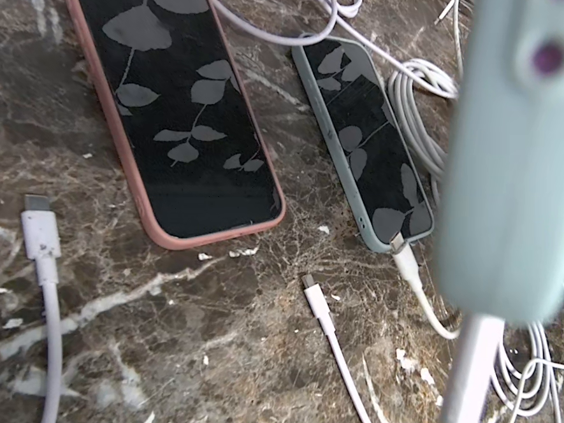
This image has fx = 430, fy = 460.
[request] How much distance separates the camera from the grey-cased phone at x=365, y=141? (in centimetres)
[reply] It's about 29.9 centimetres away.
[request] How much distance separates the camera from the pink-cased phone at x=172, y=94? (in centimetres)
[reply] It's about 22.9 centimetres away.
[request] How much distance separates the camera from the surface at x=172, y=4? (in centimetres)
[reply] It's about 25.7 centimetres away.
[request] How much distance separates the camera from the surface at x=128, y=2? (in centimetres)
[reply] It's about 24.0 centimetres away.
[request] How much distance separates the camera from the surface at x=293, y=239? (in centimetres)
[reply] It's about 24.7 centimetres away.
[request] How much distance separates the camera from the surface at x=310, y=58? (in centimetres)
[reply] It's about 30.1 centimetres away.
